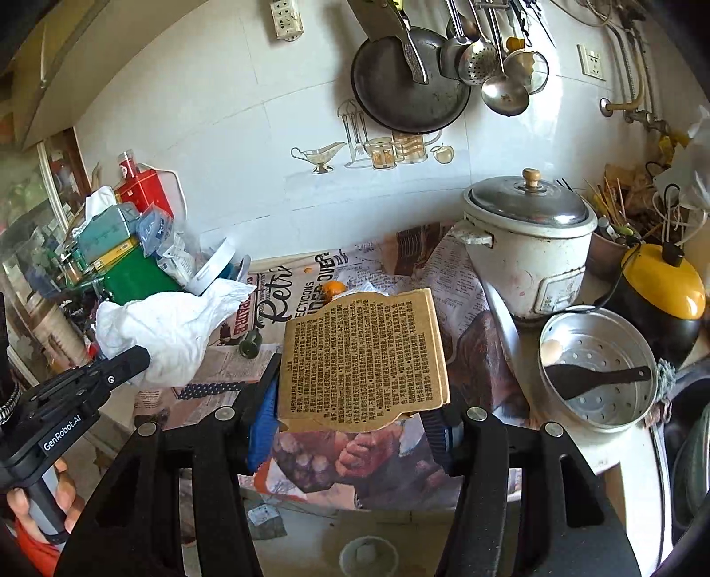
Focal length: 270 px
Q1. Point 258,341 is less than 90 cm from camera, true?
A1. yes

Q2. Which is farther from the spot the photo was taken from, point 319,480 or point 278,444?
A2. point 278,444

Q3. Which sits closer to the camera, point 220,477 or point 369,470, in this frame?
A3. point 220,477

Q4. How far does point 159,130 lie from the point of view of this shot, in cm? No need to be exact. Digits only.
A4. 55

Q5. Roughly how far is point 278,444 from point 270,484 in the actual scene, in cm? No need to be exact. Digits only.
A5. 7

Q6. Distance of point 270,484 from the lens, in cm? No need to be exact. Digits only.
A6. 30

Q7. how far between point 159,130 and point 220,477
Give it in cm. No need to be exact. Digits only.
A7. 88

